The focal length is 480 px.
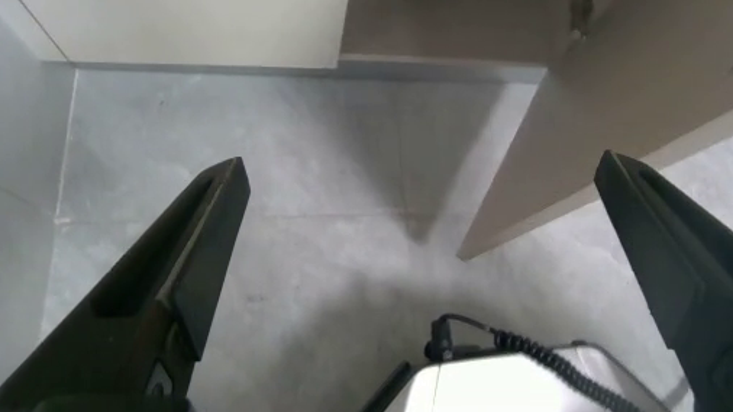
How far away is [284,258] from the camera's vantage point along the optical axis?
2.511 feet

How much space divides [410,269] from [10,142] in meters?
0.59

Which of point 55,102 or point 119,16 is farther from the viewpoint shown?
point 55,102

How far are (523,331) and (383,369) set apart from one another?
24.7 centimetres

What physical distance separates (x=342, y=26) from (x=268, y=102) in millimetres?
237

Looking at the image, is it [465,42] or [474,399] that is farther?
[465,42]

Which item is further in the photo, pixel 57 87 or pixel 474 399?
pixel 57 87

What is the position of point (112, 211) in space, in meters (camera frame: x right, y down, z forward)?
(-0.399, 0.008, 0.754)

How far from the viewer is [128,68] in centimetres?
80.7

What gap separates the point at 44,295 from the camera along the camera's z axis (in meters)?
0.70

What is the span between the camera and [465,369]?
1.716 ft

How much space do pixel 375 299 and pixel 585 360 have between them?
1.078ft

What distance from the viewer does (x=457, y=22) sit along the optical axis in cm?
79.1

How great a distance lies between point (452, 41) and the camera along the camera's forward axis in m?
0.77

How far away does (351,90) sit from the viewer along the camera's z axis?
2.848ft

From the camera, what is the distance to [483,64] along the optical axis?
0.78 meters

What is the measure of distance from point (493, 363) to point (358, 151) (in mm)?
445

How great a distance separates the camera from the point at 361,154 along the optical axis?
84.2cm

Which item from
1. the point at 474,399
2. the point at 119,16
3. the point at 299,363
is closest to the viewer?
the point at 474,399

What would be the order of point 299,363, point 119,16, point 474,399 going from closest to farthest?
1. point 474,399
2. point 119,16
3. point 299,363

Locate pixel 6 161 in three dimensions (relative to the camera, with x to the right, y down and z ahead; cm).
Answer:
(-46.3, -5.7, 61.9)

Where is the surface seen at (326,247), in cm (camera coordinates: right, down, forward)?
(-6.5, 6.8, 78.1)

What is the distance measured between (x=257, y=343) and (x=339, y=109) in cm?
42.1
